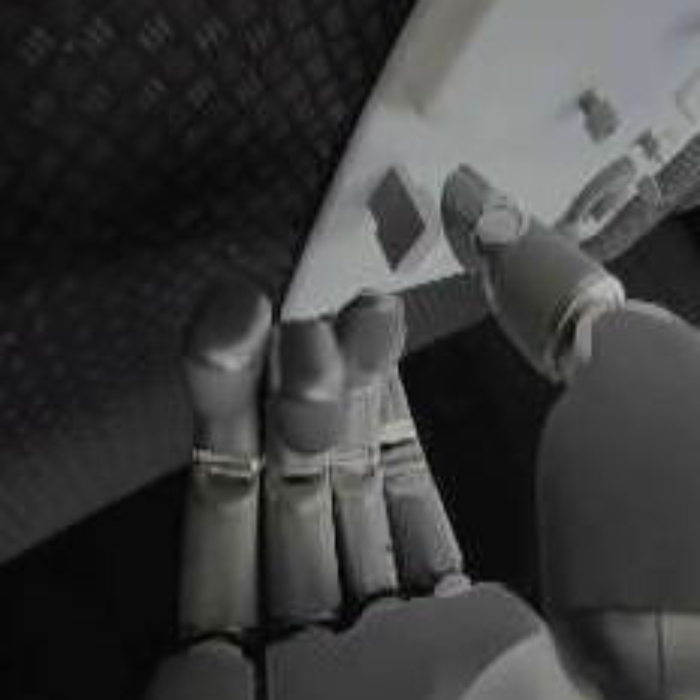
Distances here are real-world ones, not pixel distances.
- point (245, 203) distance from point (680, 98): 261 millimetres
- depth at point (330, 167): 130 millimetres
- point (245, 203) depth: 126 millimetres
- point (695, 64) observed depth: 150 millimetres
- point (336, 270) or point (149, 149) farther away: point (336, 270)
